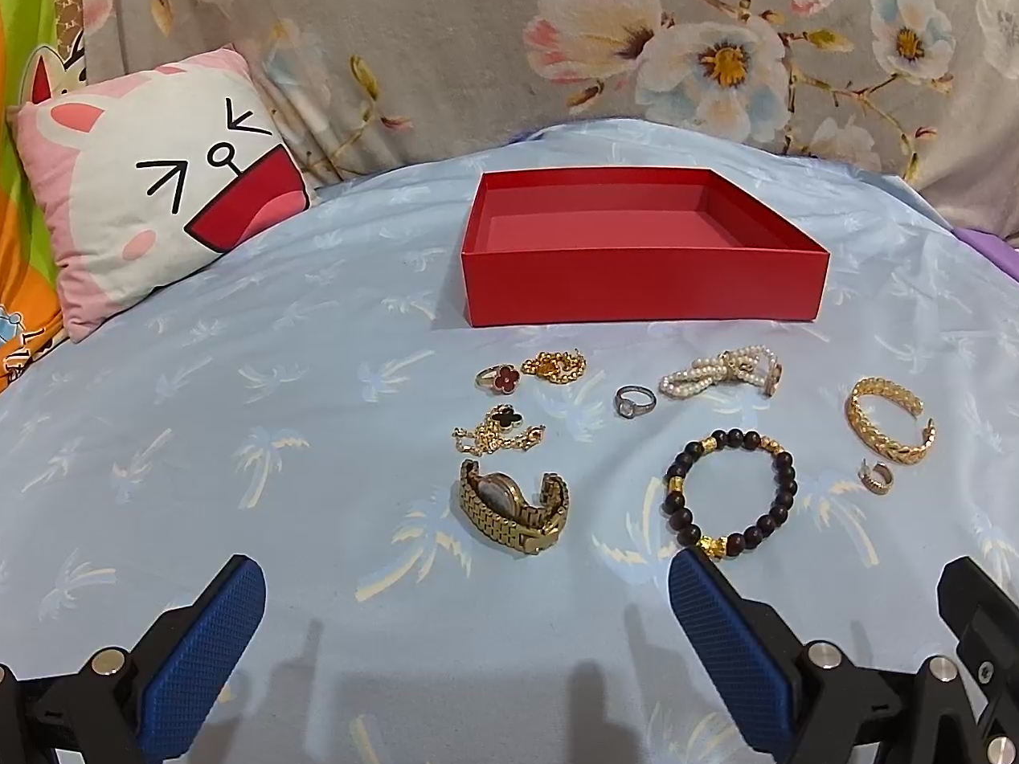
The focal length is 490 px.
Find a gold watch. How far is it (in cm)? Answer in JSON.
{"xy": [495, 505], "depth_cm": 17.5}
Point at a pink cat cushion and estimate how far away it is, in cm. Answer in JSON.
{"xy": [156, 172], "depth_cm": 42.3}
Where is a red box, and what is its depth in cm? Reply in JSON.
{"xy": [562, 266], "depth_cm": 27.3}
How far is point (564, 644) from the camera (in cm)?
14.1
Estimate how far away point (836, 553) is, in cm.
14.3
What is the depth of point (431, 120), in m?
0.588
